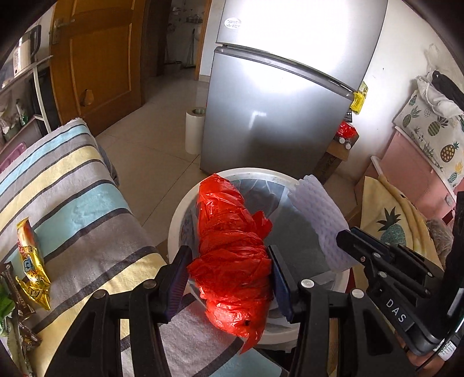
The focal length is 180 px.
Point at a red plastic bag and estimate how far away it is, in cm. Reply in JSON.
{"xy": [231, 271], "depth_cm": 8.8}
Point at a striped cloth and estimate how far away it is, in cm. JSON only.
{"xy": [94, 245], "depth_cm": 12.1}
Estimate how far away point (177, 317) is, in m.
0.104
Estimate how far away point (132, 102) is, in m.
1.163
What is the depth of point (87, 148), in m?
0.193
